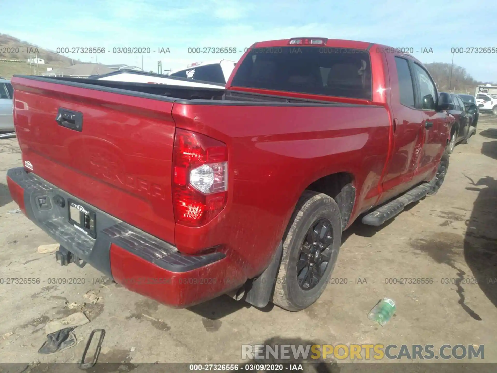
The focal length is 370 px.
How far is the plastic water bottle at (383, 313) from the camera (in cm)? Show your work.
Edges: (391, 299), (374, 321)
Actual size ≈ 21.9 cm
Size in the image = √((391 − 374)² + (321 − 299)²) = 28 px
Distance from the camera = focal length × actual size / size in the image = 370 × 21.9 / 28 = 289.4 cm
